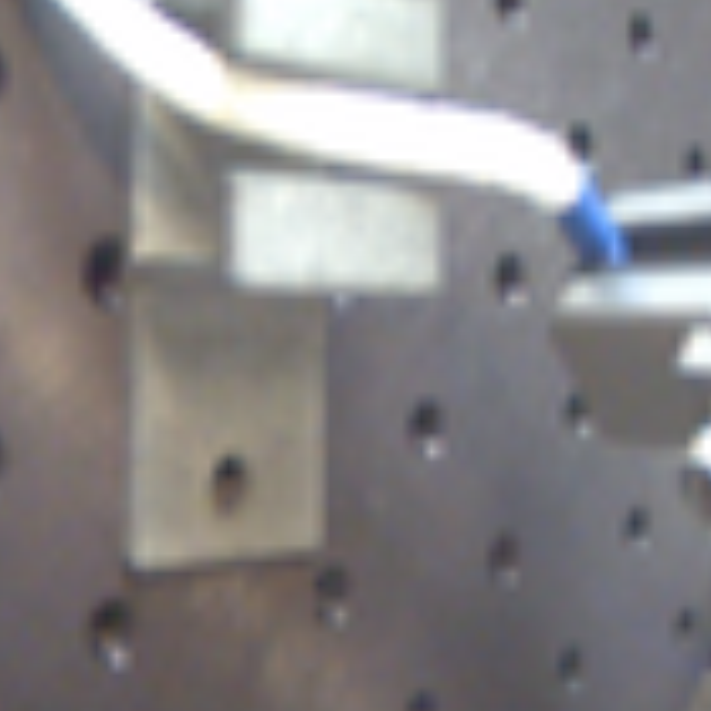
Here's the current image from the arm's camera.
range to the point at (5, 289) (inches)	5
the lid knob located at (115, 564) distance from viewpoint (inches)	Not visible.
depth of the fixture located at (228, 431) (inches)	5
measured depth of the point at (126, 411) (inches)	5
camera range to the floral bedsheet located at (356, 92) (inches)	Not in view.
